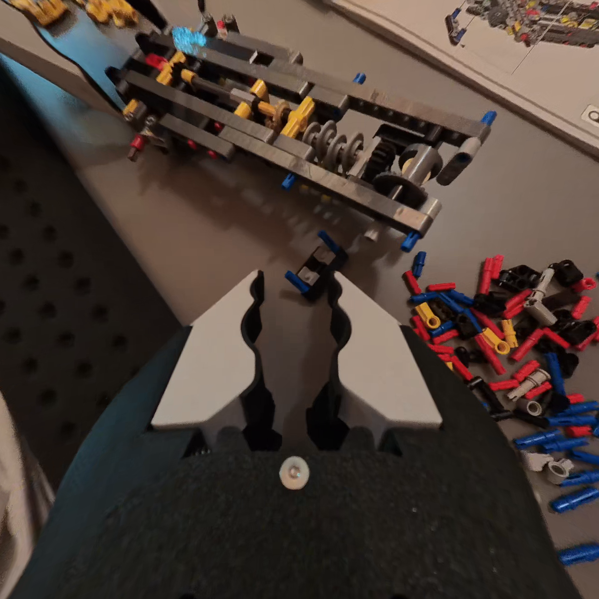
Prompt: how far away is point (40, 173) from the camera in this shot
In meters, please. Format: JSON
Response: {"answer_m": 0.164}

Prompt: For this image, determine the depth of point (30, 226). In meters, please. Format: JSON
Response: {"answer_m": 0.156}

Prompt: what depth is point (491, 349) at
In meters, please. Format: JSON
Response: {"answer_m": 0.142}

